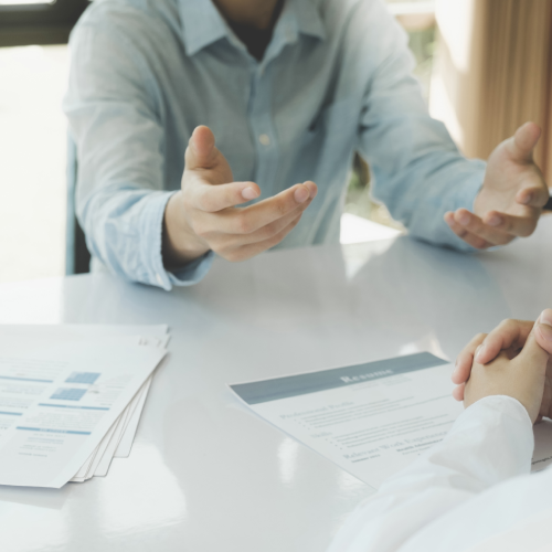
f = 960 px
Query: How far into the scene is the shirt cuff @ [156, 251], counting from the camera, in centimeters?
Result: 116 centimeters
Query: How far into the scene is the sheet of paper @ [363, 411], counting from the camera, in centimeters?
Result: 91 centimeters
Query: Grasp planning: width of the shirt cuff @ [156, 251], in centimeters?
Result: 8 centimeters
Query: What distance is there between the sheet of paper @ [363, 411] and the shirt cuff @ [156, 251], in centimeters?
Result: 37 centimeters
